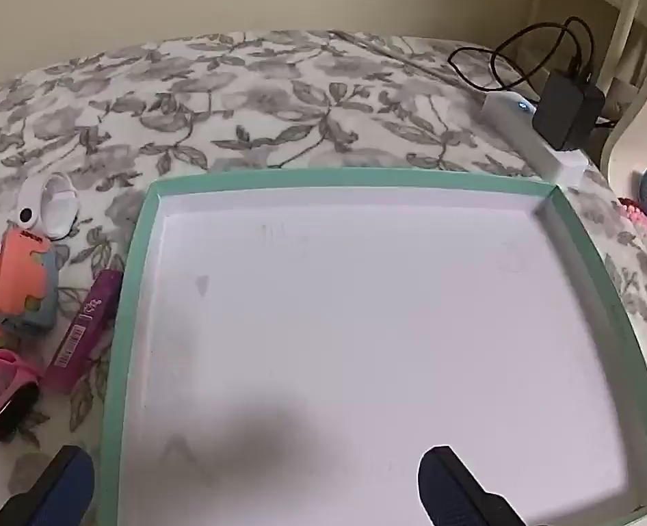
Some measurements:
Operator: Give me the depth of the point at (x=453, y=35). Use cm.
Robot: Maybe 55.4 centimetres.
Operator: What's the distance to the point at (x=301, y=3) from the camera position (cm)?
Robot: The depth is 49.7 centimetres.
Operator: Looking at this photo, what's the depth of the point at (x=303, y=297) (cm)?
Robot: I'd say 23.2 centimetres.
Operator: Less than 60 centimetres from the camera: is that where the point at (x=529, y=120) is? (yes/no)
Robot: yes
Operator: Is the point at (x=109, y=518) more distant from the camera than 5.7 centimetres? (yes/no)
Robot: yes
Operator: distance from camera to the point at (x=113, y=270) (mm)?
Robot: Approximately 226 millimetres.
